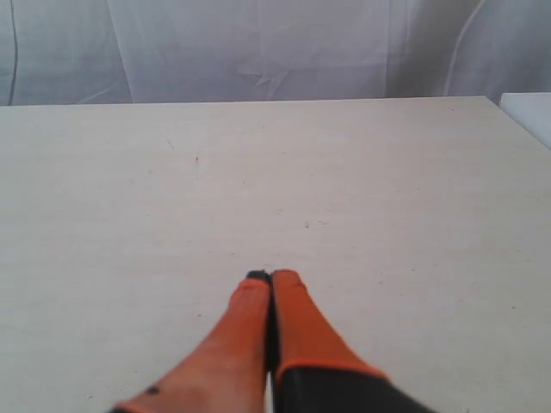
Query: Pixel x=127, y=215 and pixel x=232, y=108: which of them is farther from the lens?
Result: Pixel x=232, y=108
Query: Pixel x=67, y=231 and pixel x=174, y=392: which of them is farther from the lens?
Result: Pixel x=67, y=231
Query: Pixel x=458, y=15 and pixel x=528, y=236: which of them is farther from the lens?
Result: Pixel x=458, y=15
Query: What's the camera's distance to pixel x=391, y=73 (inches)?
Result: Around 30.0 inches
Query: Give me the direct distance from pixel x=528, y=236 to pixel x=67, y=231. I need it in inches.
Result: Around 17.7 inches
Query: Say how far pixel x=174, y=392 is from pixel x=458, y=15. I need it in inches.
Result: Around 30.8 inches
